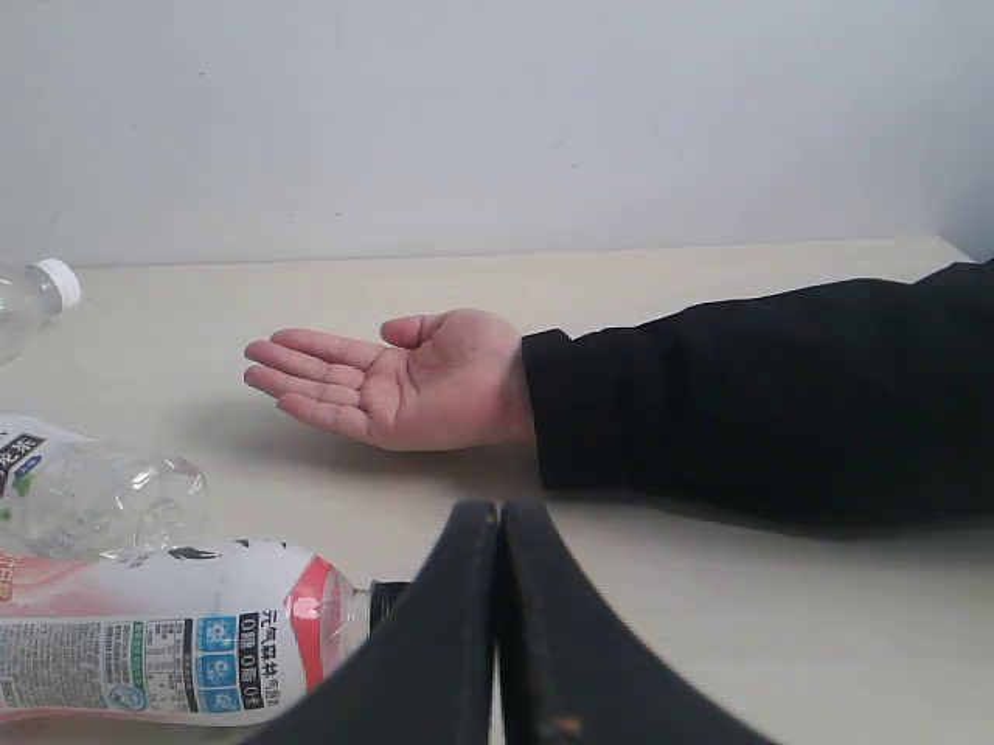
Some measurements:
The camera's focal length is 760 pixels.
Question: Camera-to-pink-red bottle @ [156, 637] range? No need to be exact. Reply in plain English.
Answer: It's about 0.25 m away.

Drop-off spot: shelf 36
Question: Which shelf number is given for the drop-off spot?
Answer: Shelf 36

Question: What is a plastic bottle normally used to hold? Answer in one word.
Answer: Drinks

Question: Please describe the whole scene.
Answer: A person's arm in a black sleeve rests on a pale table with the hand open and the palm showing. Several plastic bottles are on the left, and a plain light wall is behind the table. Dark gripper fingers reach in from the bottom edge.

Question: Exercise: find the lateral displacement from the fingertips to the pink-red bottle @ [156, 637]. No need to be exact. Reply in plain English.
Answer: 0.11 m to the left, more or less.

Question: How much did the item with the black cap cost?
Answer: Can't tell from the photo.

